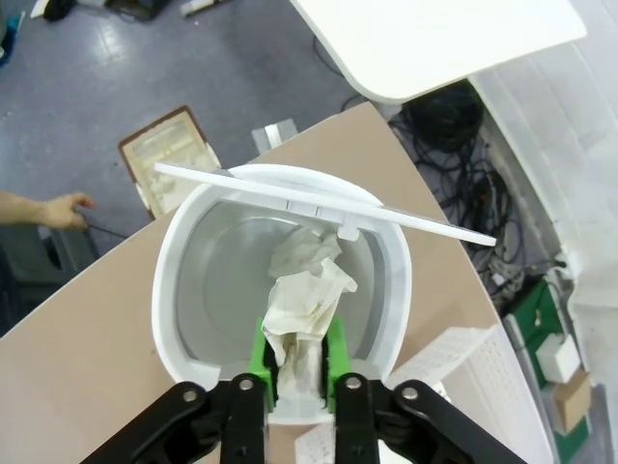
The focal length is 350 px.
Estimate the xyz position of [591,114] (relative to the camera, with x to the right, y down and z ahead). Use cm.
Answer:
(99.9, -44.7, 89.8)

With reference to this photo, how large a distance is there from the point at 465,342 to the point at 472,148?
1330mm

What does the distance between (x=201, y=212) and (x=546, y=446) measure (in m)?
0.395

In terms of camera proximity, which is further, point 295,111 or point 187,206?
point 295,111

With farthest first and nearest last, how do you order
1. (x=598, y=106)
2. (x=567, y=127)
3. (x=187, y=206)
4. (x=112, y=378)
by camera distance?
(x=567, y=127) → (x=598, y=106) → (x=112, y=378) → (x=187, y=206)

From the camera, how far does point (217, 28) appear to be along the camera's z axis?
1238 millimetres

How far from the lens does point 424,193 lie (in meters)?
0.339

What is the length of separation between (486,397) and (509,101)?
1323 mm

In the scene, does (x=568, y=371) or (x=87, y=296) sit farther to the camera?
(x=568, y=371)

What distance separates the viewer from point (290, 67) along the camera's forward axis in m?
1.267

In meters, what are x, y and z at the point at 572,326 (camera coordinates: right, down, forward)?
(1.288, 0.419, 1.350)

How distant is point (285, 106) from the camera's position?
1.247 meters

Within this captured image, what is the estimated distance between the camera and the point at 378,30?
356 millimetres

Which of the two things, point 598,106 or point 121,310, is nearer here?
point 121,310

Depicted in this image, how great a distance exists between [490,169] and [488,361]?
4.304 feet

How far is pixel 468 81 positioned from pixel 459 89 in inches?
3.30

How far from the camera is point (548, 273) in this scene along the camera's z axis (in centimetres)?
130.4

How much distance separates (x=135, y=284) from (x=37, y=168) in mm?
1235

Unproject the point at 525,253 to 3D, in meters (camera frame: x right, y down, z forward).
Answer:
(0.974, 0.059, 1.381)

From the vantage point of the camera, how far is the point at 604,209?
1022 mm

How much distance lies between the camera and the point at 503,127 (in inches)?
51.89

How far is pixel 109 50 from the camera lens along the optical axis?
115.3 cm

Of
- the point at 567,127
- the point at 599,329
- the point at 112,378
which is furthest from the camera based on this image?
the point at 599,329
